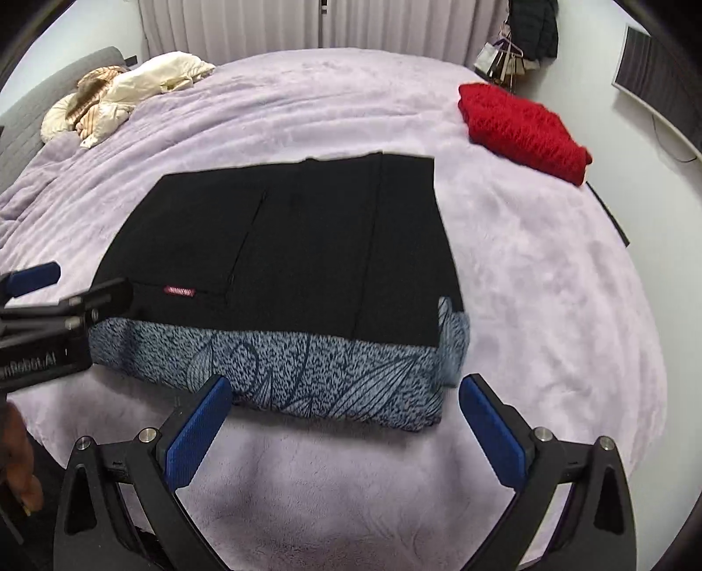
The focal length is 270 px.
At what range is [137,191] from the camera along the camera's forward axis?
0.852ft

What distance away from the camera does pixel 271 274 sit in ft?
0.581

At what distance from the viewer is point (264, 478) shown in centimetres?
13.9

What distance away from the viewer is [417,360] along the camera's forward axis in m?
0.140

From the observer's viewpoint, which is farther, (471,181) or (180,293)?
(471,181)

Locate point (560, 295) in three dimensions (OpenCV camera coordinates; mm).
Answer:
(211, -3, 203)

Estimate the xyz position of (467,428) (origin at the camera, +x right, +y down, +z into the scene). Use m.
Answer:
(0.082, 0.087, 0.153)

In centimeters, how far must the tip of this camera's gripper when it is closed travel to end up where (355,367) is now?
1.0

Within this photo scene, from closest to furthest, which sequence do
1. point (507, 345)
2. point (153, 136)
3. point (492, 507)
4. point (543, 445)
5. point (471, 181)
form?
1. point (543, 445)
2. point (492, 507)
3. point (507, 345)
4. point (471, 181)
5. point (153, 136)

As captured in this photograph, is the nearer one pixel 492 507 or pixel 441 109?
pixel 492 507

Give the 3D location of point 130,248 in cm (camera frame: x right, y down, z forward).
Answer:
(-18.8, -4.5, 17.8)

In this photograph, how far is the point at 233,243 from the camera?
0.189 metres

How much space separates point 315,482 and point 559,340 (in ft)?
0.739

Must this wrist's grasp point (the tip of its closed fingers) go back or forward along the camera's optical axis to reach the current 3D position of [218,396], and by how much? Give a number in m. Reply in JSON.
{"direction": "back", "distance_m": 0.023}

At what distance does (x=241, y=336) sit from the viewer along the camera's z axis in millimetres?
149

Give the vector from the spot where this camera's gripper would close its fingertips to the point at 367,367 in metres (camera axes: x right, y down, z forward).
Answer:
(0.011, -0.001, 0.009)

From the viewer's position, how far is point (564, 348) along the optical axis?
177 mm

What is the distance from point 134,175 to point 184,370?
0.363m

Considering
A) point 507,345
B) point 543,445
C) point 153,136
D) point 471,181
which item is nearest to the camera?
point 543,445

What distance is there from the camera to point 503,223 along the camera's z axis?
250mm

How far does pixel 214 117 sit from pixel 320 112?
8.72 inches

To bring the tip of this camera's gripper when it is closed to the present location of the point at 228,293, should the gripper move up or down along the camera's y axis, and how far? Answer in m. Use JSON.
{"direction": "up", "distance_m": 0.041}

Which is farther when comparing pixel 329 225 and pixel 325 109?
pixel 325 109

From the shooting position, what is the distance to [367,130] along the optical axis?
12.09 inches

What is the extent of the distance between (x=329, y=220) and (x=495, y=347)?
0.531ft

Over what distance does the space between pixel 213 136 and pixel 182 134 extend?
12.2 centimetres

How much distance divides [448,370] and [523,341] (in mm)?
102
